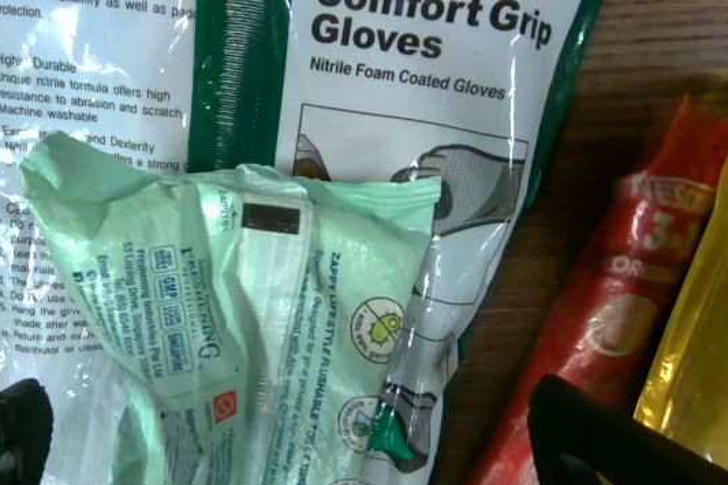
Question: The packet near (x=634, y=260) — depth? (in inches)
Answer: 4.2 in

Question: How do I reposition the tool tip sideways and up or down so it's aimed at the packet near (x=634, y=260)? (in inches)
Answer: 3.3 in right; 0.9 in up

